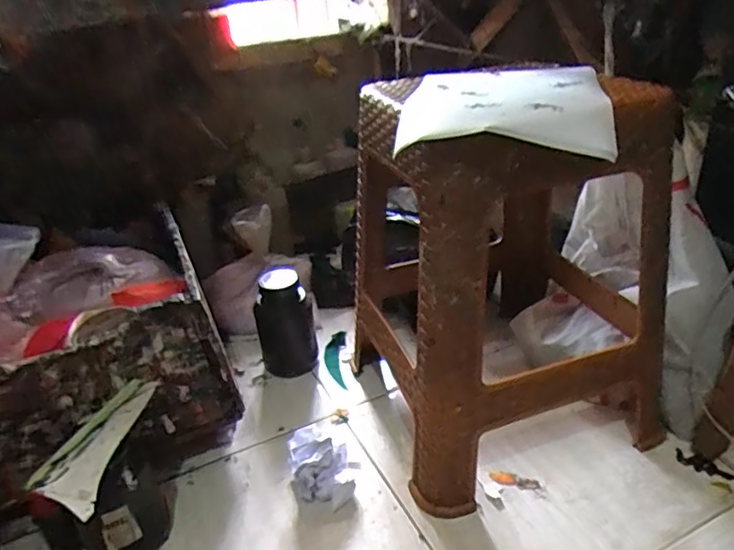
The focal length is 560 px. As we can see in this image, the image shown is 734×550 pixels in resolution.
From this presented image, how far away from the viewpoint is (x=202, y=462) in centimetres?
81.1

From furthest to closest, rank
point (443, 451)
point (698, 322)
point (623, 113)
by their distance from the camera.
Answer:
1. point (698, 322)
2. point (443, 451)
3. point (623, 113)

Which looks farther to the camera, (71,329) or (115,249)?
(115,249)

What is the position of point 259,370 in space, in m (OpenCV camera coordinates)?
(-0.191, 0.169, 0.993)

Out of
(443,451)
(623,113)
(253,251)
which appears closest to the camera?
(623,113)

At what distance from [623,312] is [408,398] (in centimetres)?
35.8

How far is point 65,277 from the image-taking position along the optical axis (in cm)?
87.2

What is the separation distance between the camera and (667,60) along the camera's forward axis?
842 mm

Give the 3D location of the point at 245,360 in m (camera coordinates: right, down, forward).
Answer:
(-0.218, 0.154, 1.007)

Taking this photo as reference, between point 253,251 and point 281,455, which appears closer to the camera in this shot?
point 281,455

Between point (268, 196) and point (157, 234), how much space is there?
1.126ft

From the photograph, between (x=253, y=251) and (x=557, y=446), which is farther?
(x=253, y=251)

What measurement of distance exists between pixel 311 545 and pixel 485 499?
0.23m

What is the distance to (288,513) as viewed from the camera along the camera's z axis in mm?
718

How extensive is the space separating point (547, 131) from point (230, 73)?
0.89 m

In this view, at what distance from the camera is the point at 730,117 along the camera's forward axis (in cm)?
71.7

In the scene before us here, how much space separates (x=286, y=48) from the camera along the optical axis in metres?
1.22

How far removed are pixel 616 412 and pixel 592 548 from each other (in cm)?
23.9

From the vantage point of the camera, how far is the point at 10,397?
2.188ft

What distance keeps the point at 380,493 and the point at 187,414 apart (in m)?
0.29

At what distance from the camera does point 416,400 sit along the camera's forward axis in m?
0.68

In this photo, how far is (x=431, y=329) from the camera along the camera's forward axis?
0.61m

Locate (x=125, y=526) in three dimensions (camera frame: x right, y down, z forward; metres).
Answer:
(-0.272, 0.283, 0.632)
